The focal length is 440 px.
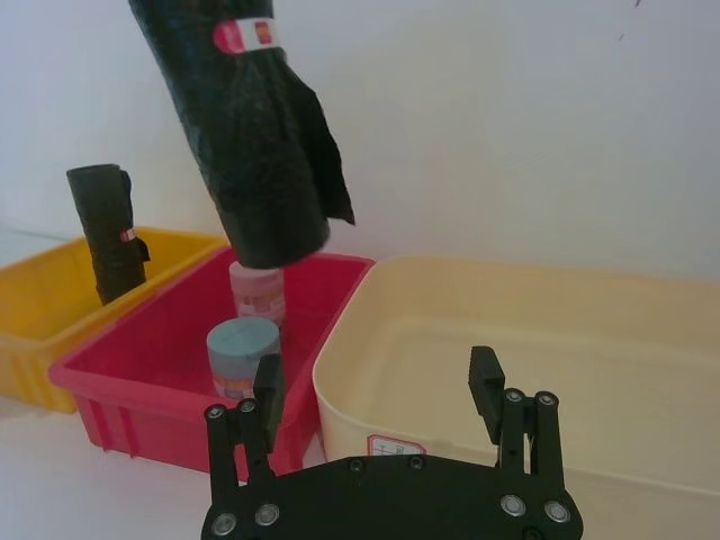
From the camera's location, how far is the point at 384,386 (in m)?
0.39

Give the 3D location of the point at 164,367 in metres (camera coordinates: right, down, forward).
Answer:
(-0.176, 0.087, 0.393)

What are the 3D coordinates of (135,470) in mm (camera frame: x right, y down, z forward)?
(-157, 139, 303)

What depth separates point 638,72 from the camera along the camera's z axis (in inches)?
15.01

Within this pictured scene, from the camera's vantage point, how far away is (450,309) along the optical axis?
1.501ft

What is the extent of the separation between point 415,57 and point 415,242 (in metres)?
0.19

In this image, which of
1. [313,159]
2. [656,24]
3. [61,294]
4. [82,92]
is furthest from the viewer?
[82,92]

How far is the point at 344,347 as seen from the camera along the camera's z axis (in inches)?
13.54

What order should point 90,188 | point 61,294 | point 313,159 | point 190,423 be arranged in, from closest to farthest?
point 313,159
point 190,423
point 90,188
point 61,294

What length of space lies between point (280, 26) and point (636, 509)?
1.624ft

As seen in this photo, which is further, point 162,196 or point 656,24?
point 162,196

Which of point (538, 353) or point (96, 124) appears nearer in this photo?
point (538, 353)

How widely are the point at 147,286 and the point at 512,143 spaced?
373mm

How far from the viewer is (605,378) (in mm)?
389

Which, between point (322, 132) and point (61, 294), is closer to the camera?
point (322, 132)

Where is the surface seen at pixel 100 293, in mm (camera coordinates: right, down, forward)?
(-276, 24, 463)

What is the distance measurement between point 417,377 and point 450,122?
25.4 centimetres

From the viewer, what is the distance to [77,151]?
0.60m

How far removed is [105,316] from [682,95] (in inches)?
20.49

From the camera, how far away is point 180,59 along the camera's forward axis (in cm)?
15.7

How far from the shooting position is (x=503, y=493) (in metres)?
0.10

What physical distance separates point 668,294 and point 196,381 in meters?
0.43

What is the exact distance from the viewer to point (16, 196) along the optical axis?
679 mm
